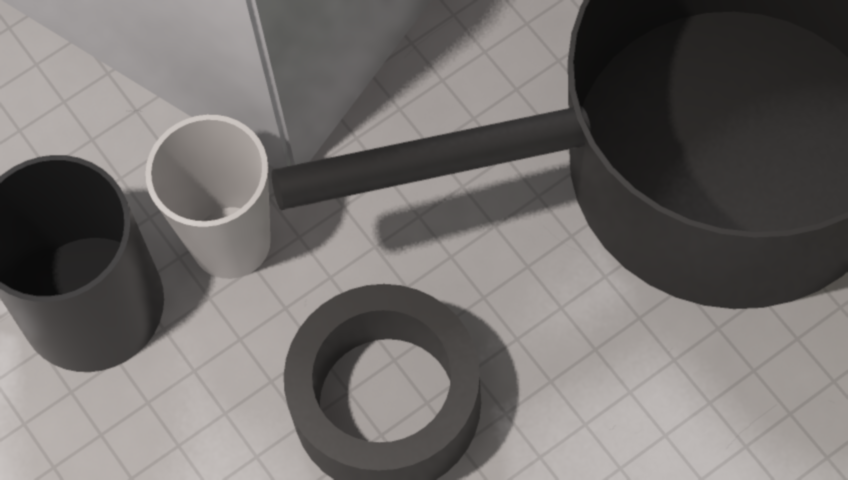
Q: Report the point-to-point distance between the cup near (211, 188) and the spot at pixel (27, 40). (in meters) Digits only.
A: 0.17
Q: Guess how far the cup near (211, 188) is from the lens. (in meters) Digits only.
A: 1.21
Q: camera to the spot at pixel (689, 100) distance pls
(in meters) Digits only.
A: 1.25
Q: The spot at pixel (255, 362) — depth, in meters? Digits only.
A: 1.20
